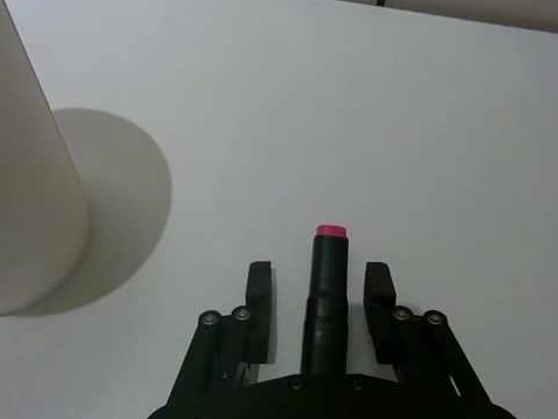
Operator: Which object has the greater depth, the point at (528, 135) or the point at (47, 134)?
Robot: The point at (528, 135).
Operator: I'd like to know the distance between the point at (96, 286) and the point at (528, 135). I need it in millimeters.
Robot: About 209mm.
Operator: Check whether the point at (453, 242) lies at a greater depth than the point at (539, 417).
Robot: Yes.
Operator: Work out how far the point at (75, 139) is from the camera's viewpoint. I need it in millimeters.
Robot: About 206mm.
Operator: Find the depth of the point at (96, 286). I need it in millimeters.
Robot: About 179mm.
